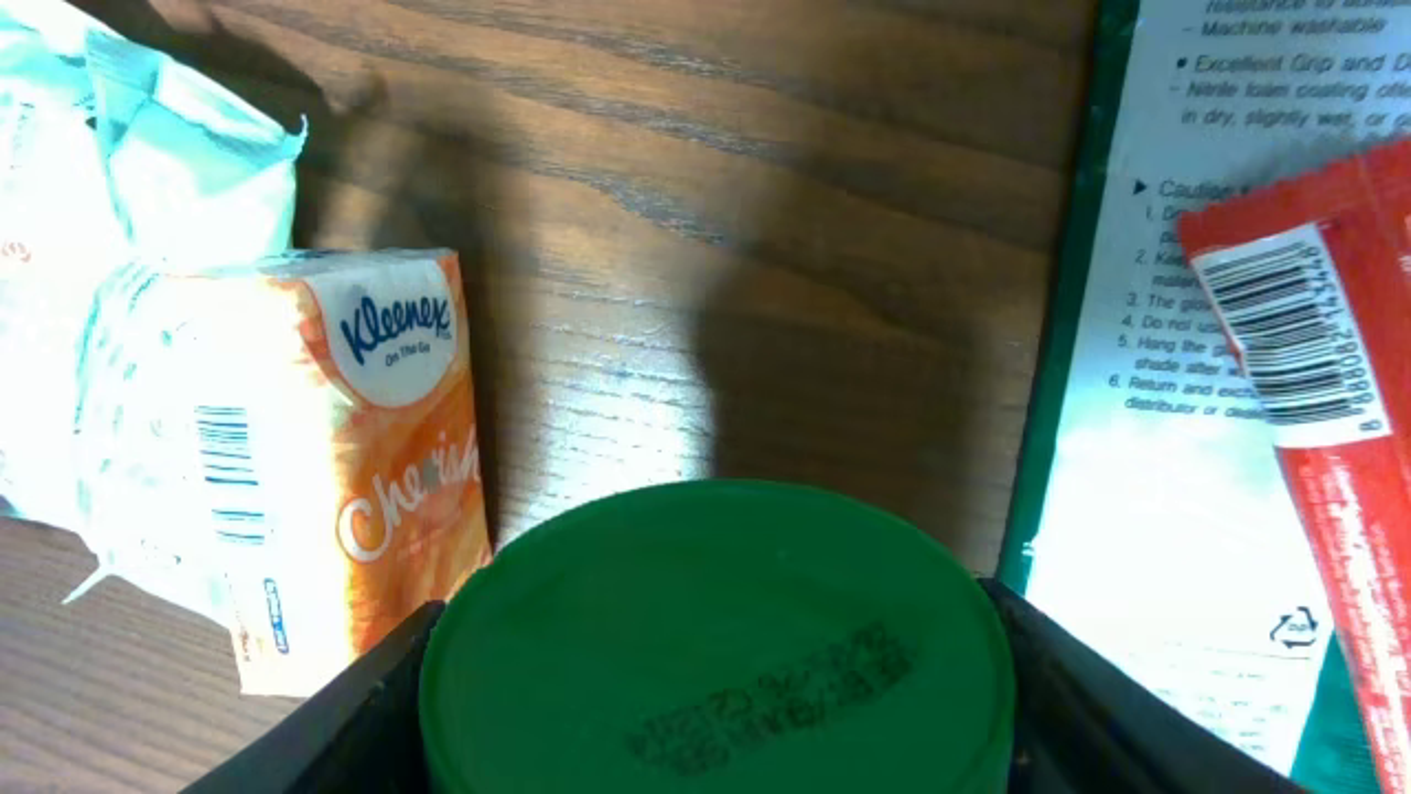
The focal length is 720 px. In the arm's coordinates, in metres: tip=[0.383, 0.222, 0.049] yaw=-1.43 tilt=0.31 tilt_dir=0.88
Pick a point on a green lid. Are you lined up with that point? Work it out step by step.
Green lid: at (728, 638)
Going straight down, the gripper lands at: (756, 508)
Error right in the image: about 0.007 m (measured parallel to the ground, though from here the point appears left of the landing spot)
Error up in the image: about 0.012 m (measured parallel to the ground, though from here the point appears below the landing spot)
Image right, in the arm's axes = (cos(yaw), sin(yaw)) = (cos(-1.43), sin(-1.43)) = (0.140, -0.990)
Image up, in the arm's axes = (-sin(yaw), cos(yaw)) = (0.990, 0.140)
Move = error right * image right + error up * image up = 0.007 * (0.140, -0.990) + 0.012 * (0.990, 0.140) = (0.013, -0.005) m
Target = tip + move = (0.383, 0.222) + (0.013, -0.005) = (0.396, 0.217) m
Distance to move = sqrt(0.013^2 + (-0.005)^2) = 0.014 m
Lined up (within 0.02 m)? 0.014 < 0.02, so yes
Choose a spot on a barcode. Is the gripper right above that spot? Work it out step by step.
Barcode: at (1271, 279)
Going straight down, the gripper lands at: (756, 508)
Error right in the image: about 0.078 m
Error up in the image: about 0.050 m
Image right, in the arm's axes = (cos(yaw), sin(yaw)) = (cos(-1.43), sin(-1.43)) = (0.140, -0.990)
Image up, in the arm's axes = (-sin(yaw), cos(yaw)) = (0.990, 0.140)
Move = error right * image right + error up * image up = 0.078 * (0.140, -0.990) + 0.050 * (0.990, 0.140) = (0.060, -0.070) m
Target = tip + move = (0.383, 0.222) + (0.060, -0.070) = (0.443, 0.152) m
Distance to move = sqrt(0.060^2 + (-0.070)^2) = 0.092 m
Lined up (within 0.02 m)? 0.092 >= 0.02, so no
